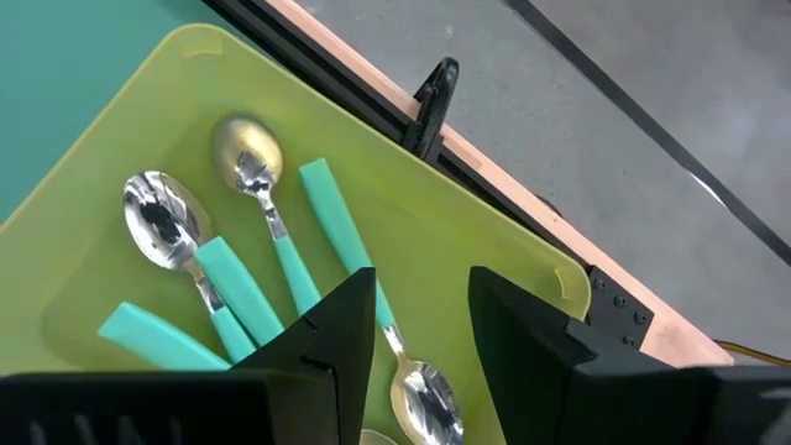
Is the silver spoon at pixel x=168, y=223 closest to the right or left edge of the photo?
left

Someone named the side of the teal handle at pixel x=319, y=184 that the silver spoon at pixel x=168, y=223 is on and got it wrong. Which side did they name, left or right?
right

Swiping the teal handle at pixel x=319, y=184 away from the gripper: right or left, from the camera's view?
left

